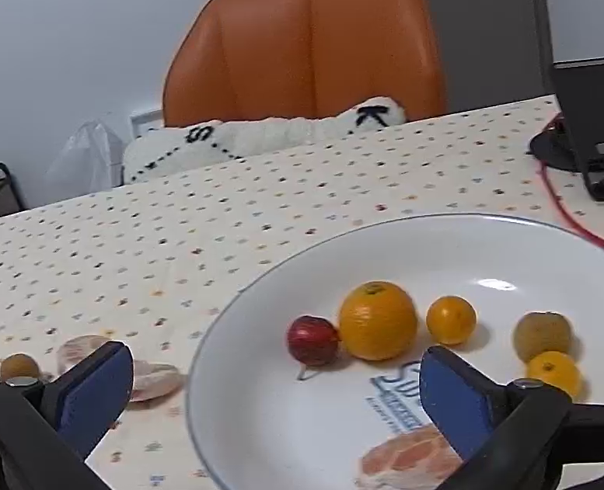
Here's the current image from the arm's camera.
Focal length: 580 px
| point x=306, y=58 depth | 88 centimeters |
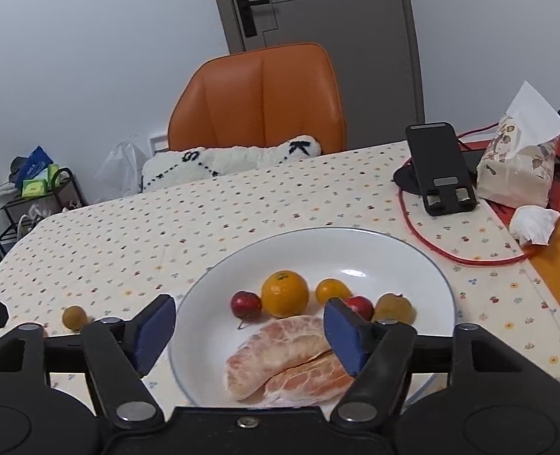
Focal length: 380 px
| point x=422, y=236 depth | 37 centimeters |
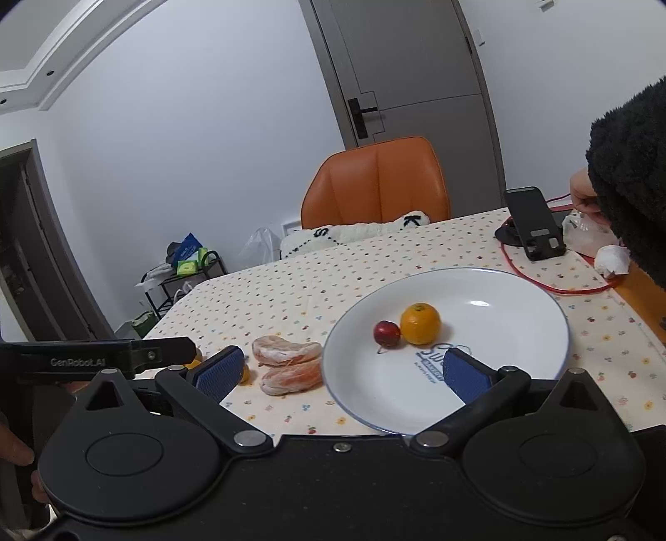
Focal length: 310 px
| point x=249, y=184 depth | 181 centimeters |
